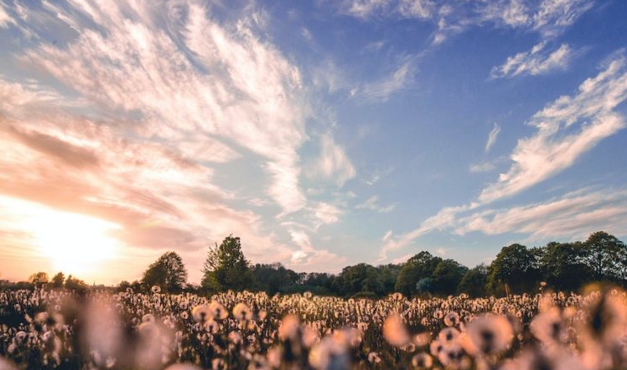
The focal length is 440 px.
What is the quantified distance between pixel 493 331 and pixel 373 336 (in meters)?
3.66

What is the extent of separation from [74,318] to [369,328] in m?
5.27

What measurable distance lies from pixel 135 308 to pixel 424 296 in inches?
485

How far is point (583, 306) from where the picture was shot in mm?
8987

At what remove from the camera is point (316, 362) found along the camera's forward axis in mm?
2534

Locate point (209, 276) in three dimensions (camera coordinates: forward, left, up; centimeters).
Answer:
(5870, 1404, -1248)

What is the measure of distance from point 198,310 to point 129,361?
90cm

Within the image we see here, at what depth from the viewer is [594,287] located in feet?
66.0

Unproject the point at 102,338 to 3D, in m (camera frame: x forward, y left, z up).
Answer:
(4.35, 2.14, -1.56)

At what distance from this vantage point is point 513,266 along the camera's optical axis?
5946 centimetres

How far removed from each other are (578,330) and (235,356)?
4543 millimetres

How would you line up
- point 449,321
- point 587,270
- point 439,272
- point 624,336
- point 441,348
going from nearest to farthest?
point 441,348 < point 624,336 < point 449,321 < point 587,270 < point 439,272

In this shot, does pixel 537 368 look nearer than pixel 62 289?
Yes

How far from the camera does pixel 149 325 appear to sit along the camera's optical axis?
4620 millimetres

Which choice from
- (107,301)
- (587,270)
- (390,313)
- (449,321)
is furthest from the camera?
(587,270)

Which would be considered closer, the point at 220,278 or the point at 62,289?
the point at 62,289

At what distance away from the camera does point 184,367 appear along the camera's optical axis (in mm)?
2489

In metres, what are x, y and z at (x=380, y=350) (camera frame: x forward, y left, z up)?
(5.07, -0.77, -1.93)

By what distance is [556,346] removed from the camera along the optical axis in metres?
3.52

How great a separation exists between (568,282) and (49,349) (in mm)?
57718

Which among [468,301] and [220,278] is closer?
[468,301]

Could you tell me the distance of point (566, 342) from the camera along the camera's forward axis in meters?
5.32

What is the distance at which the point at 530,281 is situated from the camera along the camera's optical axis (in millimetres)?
55532
